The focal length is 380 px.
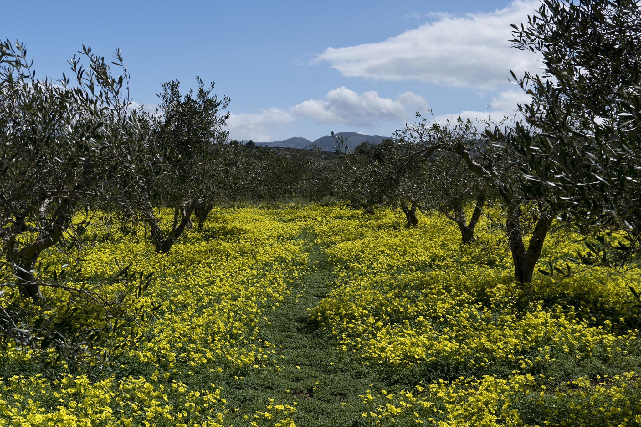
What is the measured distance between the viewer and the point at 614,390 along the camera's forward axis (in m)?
6.66

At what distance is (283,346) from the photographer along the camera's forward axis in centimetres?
1049

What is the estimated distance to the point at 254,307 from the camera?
12.3m

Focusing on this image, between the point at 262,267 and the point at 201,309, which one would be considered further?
the point at 262,267

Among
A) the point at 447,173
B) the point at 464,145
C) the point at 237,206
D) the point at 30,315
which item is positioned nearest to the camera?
the point at 30,315

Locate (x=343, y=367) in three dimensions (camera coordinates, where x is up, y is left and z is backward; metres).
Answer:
(-3.68, -0.55, -9.16)

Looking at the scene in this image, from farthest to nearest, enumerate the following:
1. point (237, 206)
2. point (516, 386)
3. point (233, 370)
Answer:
point (237, 206) → point (233, 370) → point (516, 386)

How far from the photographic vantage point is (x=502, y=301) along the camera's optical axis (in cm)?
1194

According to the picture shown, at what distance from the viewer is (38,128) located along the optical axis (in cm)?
559

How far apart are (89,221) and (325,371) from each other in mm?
6239

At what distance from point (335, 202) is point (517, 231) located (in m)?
32.2

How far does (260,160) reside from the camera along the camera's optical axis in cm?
4041

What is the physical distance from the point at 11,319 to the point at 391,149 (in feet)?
45.4

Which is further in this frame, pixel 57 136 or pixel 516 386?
pixel 516 386

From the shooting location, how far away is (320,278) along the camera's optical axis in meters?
17.0

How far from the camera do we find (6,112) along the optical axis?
577cm

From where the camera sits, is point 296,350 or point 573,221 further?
point 296,350

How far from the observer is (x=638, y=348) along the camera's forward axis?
337 inches

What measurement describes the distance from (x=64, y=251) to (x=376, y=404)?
6.18m

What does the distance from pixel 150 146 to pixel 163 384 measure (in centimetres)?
463

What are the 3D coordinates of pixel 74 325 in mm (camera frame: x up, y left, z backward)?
(-2649, 5804, -9047)

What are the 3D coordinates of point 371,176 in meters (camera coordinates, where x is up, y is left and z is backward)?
(1.12, -1.58, -11.75)

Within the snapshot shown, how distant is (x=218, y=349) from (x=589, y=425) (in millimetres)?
7494
